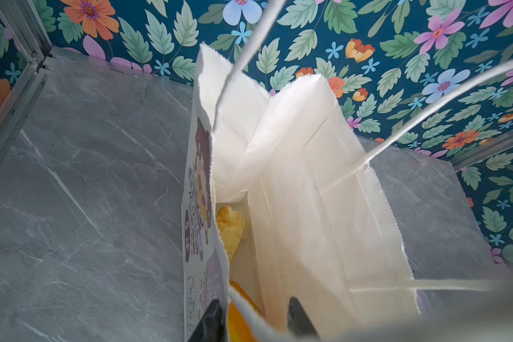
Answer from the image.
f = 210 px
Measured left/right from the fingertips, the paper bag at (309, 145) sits 0.049 m to the right.
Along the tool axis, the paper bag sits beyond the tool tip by 0.119 m.
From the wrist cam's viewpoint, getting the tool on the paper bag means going up.
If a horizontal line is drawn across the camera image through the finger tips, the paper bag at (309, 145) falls above it.
